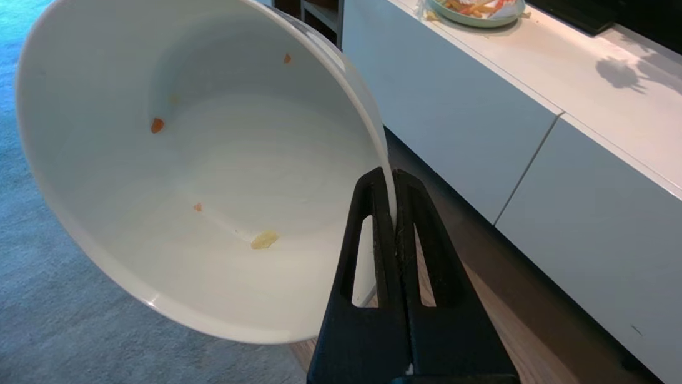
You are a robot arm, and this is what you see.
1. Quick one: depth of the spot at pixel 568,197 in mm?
654 mm
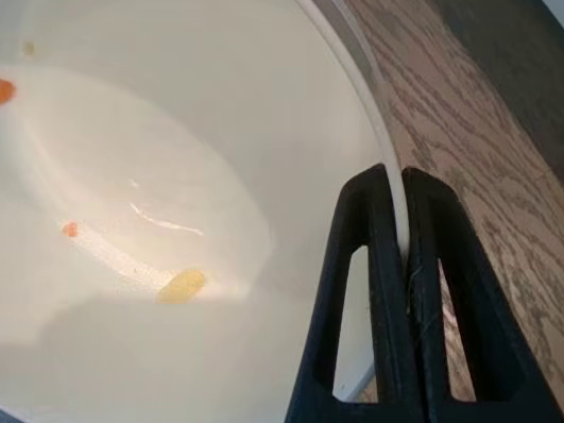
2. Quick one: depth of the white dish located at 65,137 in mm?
193 mm
